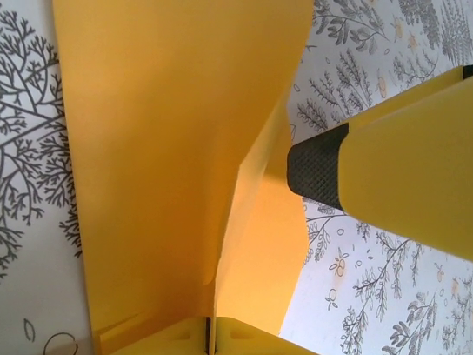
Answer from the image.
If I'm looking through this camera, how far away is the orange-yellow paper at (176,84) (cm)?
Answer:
~10.3 centimetres
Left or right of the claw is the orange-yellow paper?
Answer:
left
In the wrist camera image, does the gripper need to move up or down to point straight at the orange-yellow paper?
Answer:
up
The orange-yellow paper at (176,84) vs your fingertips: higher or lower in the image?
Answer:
higher
